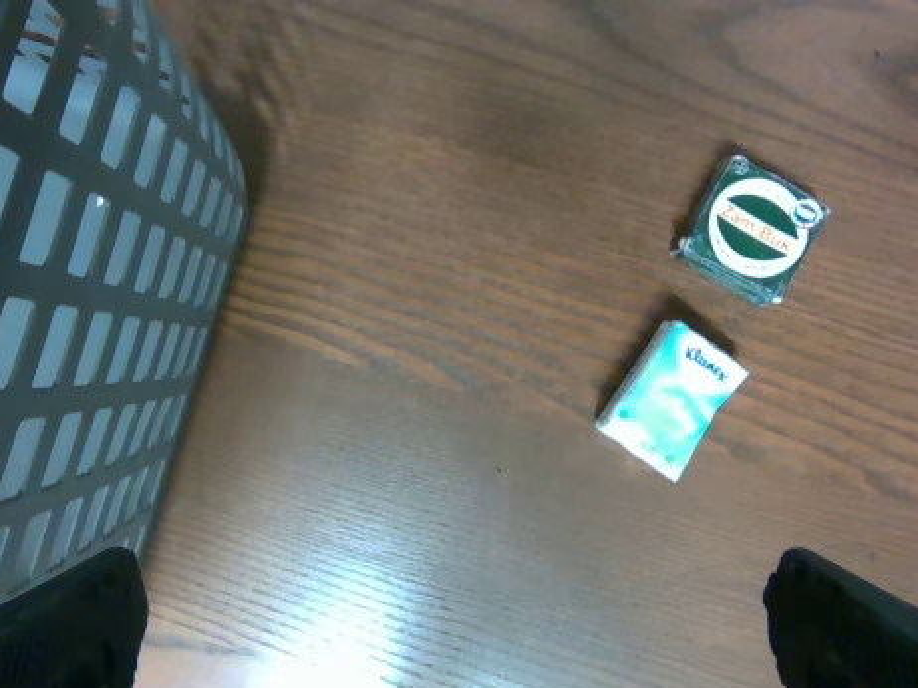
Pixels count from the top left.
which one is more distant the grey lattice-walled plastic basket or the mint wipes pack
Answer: the mint wipes pack
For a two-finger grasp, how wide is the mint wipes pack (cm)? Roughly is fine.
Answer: roughly 5 centimetres
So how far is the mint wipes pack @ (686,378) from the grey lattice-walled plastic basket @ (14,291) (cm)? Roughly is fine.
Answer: roughly 30 centimetres
